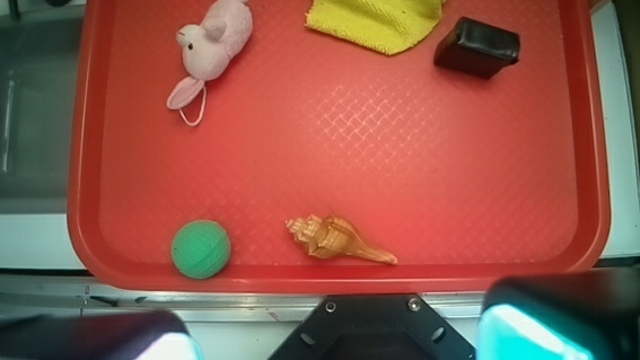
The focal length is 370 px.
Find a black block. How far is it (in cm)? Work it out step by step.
Pixel: (478, 49)
Edges: (444, 39), (518, 60)
Apparent size = √((518 − 444)² + (60 − 39)²) = 77 px
True size ≈ 5.5 cm
Depth = focal length × true size / apparent size = 370 × 5.5 / 77 = 26.4 cm
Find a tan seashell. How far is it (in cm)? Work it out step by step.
Pixel: (336, 238)
Edges: (340, 256), (343, 218)
Apparent size = √((343 − 340)² + (256 − 218)²) = 38 px
True size ≈ 2.6 cm
Depth = focal length × true size / apparent size = 370 × 2.6 / 38 = 25.3 cm
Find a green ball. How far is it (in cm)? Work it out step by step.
Pixel: (201, 246)
Edges: (201, 220), (201, 279)
Apparent size = 279 − 220 = 59 px
True size ≈ 3.9 cm
Depth = focal length × true size / apparent size = 370 × 3.9 / 59 = 24.5 cm
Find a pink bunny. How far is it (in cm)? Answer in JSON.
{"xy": [213, 37], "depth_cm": 26.3}
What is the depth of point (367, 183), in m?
0.290
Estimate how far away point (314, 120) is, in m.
0.293
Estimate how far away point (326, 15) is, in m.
0.292
